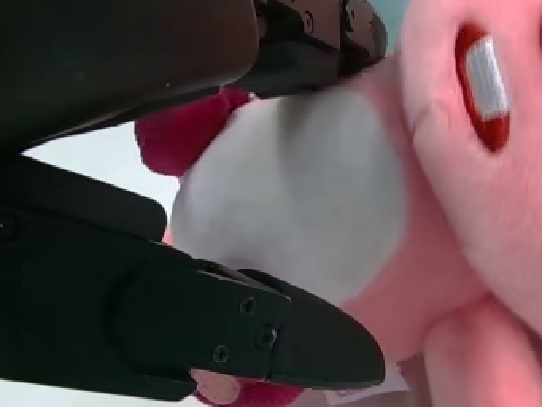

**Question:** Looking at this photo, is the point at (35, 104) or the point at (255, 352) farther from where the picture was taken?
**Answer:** The farther one is the point at (255, 352).

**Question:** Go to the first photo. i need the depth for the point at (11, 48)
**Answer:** Approximately 6.5 cm.

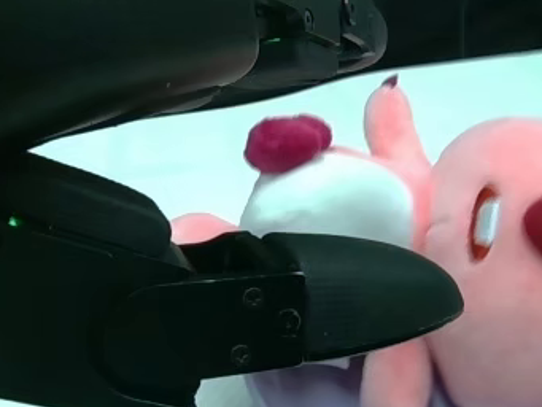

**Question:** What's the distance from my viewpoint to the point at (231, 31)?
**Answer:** Close to 8.4 cm.

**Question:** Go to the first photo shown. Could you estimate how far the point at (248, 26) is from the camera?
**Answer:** Somewhere near 8.9 cm.

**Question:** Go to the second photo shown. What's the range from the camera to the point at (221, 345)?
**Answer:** 10.4 cm, roughly.

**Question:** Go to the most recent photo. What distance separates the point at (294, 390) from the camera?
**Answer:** 26.3 cm or so.

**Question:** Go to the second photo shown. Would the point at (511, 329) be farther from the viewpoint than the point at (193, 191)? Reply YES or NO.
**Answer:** NO

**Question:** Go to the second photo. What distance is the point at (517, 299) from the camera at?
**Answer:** Its depth is about 20.8 cm.

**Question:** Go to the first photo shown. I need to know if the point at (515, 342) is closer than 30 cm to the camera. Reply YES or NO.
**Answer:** YES

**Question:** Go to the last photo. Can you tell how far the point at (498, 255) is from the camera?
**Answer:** About 21.3 cm from the camera.

